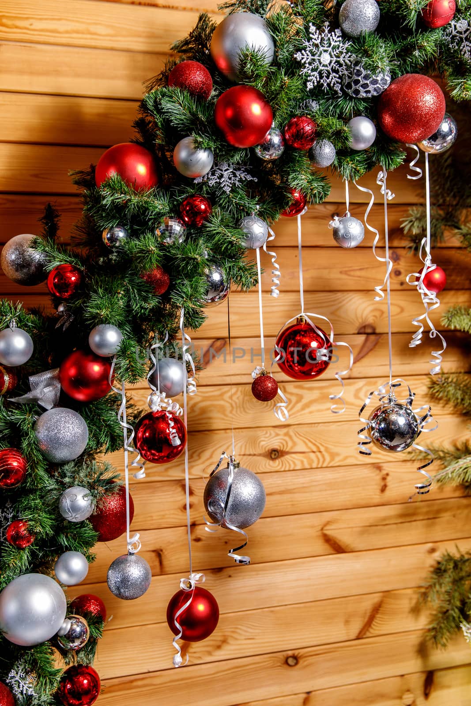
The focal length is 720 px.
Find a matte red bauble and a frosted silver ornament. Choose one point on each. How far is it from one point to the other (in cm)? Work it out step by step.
Matte red bauble: at (411, 108), depth: about 107.6 cm
Frosted silver ornament: at (239, 40), depth: about 100.1 cm
Offset across the image: about 26.5 cm
Depth offset = 107.6 - 100.1 = 7.5 cm
Straight-line distance = sqrt(offset across the image^2 + depth offset^2) = sqrt(26.5^2 + 7.5^2) = 27.5 cm
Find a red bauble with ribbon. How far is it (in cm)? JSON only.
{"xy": [243, 116], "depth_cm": 96.6}
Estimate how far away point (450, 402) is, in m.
1.457
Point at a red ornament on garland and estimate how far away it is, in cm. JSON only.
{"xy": [128, 166], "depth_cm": 100.7}
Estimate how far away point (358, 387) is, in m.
1.401
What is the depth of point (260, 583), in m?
1.347
